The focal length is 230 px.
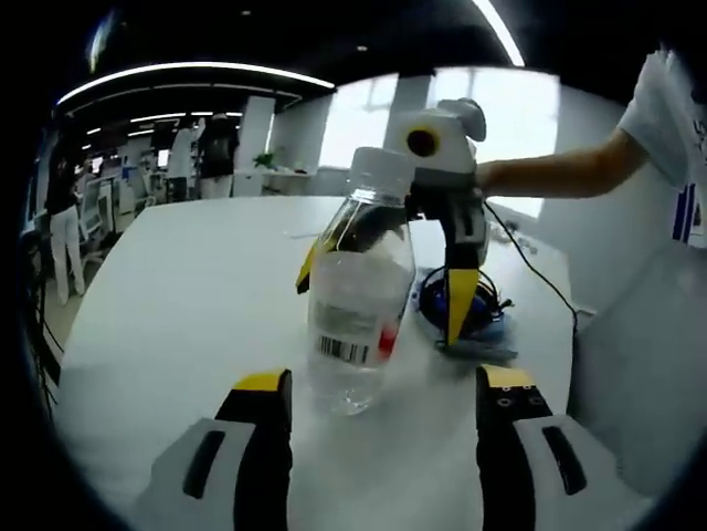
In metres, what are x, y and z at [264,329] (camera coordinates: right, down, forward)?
(-0.118, 0.060, 0.222)

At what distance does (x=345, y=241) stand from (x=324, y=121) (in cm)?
480.9

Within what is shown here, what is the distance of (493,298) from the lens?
0.287 m

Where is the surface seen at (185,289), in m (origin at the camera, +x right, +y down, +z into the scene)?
(-0.259, 0.023, 0.237)

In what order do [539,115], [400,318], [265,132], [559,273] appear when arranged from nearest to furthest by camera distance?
1. [400,318]
2. [559,273]
3. [539,115]
4. [265,132]

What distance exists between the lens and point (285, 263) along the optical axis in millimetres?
371

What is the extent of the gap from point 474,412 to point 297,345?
179 millimetres

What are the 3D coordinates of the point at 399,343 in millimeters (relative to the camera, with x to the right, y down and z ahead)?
(25, 78, 249)

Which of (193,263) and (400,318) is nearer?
(400,318)

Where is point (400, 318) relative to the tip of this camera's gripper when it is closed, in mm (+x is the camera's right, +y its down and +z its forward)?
(16, -25, 5)

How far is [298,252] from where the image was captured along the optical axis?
16.80 inches

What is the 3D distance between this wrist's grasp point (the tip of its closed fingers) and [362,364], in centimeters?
0.6

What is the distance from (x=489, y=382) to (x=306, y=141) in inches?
205.12

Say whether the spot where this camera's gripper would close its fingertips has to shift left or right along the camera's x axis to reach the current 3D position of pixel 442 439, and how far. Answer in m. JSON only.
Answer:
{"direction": "right", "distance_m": 0.053}

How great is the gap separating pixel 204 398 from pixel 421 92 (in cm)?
360.2

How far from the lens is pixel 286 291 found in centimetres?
29.7

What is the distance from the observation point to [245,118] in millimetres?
3785

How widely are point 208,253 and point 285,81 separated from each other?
5279 mm

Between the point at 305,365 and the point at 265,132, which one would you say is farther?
the point at 265,132

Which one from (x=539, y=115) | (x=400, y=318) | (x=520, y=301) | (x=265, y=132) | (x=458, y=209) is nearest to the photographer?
(x=400, y=318)

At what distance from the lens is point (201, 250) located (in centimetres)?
35.0

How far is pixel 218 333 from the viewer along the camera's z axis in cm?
19.4

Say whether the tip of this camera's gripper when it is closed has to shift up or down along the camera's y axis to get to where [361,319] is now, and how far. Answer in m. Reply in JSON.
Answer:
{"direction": "up", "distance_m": 0.027}

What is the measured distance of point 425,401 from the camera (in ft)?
0.590

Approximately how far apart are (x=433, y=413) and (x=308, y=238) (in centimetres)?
44.1

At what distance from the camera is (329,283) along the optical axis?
112 millimetres
